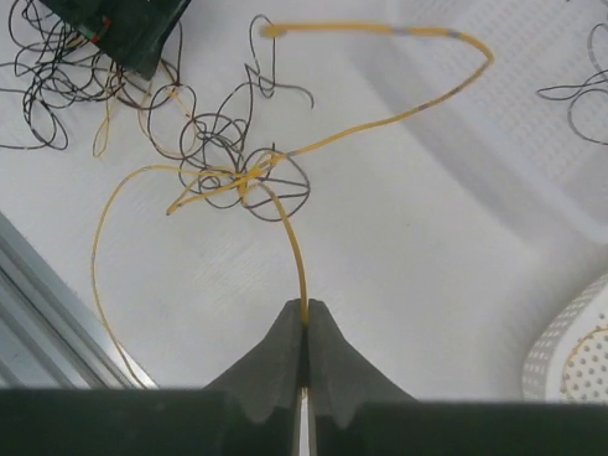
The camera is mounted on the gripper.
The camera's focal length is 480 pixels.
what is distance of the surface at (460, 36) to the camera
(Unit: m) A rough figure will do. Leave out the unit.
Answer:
0.47
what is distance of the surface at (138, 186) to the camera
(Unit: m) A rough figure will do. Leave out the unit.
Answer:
0.43
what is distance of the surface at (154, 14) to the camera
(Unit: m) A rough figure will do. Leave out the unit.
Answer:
0.36
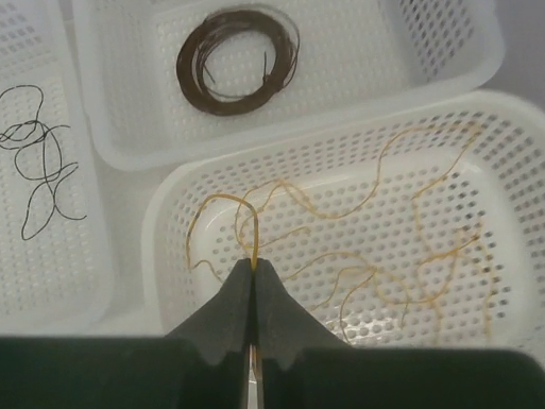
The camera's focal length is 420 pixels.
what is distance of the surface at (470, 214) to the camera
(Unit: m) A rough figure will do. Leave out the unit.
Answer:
0.41
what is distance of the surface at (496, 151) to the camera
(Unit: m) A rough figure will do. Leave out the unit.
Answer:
0.39
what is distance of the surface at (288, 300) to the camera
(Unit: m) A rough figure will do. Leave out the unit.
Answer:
0.10
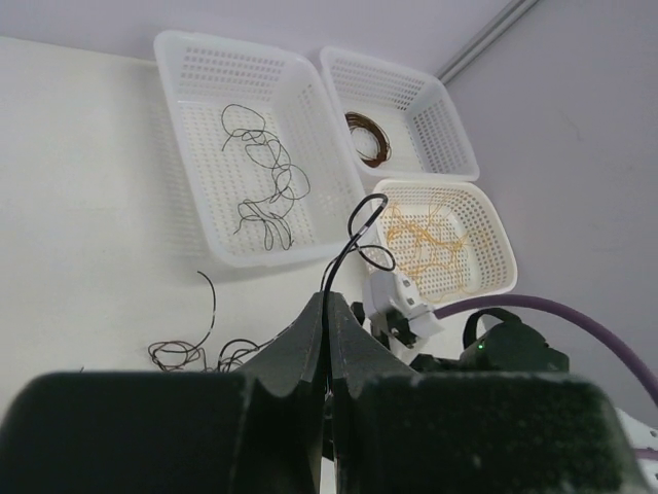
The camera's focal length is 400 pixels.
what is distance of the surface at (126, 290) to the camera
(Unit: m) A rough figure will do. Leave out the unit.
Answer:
0.49
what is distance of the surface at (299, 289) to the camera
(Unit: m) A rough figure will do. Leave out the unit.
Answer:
0.63
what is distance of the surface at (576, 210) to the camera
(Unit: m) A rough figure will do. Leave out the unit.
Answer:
0.75
